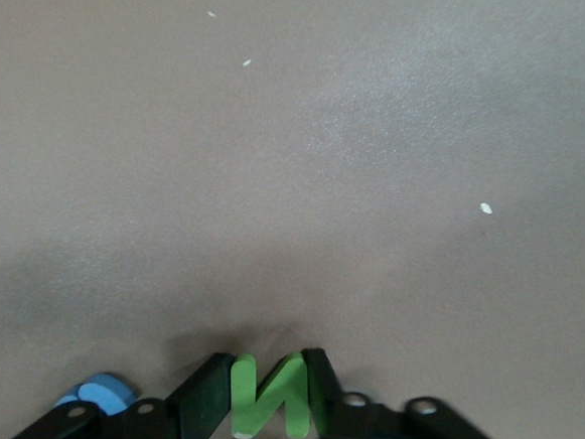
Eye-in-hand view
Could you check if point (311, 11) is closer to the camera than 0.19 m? yes
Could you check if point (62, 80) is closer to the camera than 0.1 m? no
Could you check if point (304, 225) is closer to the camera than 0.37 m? yes
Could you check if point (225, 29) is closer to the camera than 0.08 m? no
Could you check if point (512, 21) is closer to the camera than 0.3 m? yes
